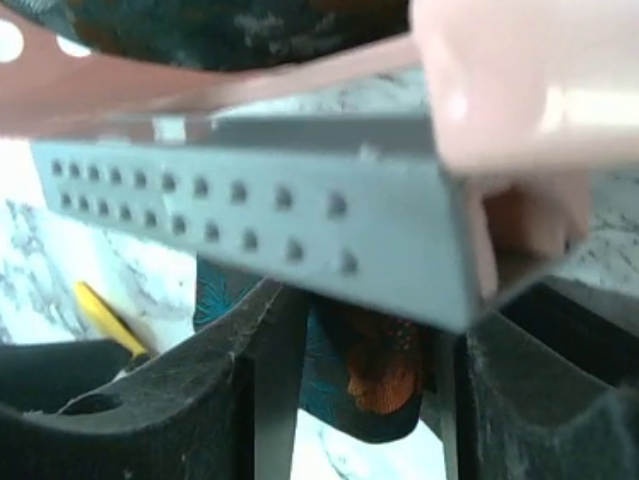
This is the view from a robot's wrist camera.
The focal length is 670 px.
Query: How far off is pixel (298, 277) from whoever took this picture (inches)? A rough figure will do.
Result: 3 inches.
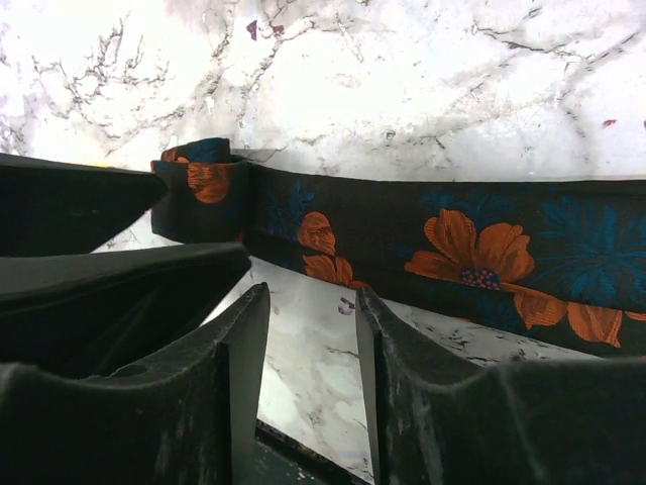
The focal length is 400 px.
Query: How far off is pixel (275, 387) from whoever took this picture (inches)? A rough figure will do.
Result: 9 inches.
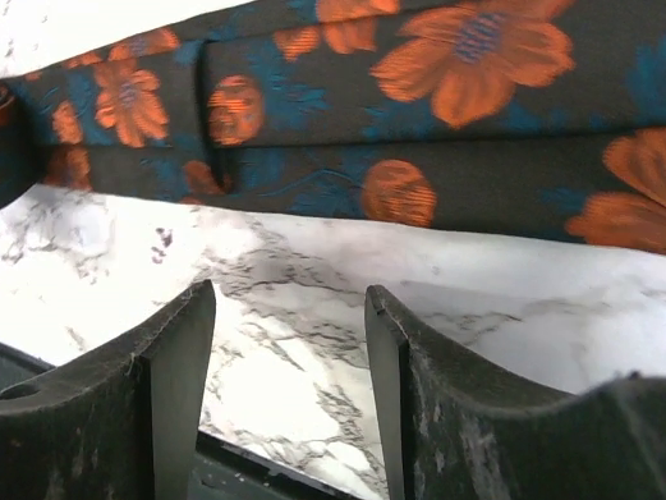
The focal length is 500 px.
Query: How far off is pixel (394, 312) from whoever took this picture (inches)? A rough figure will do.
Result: 5 inches.
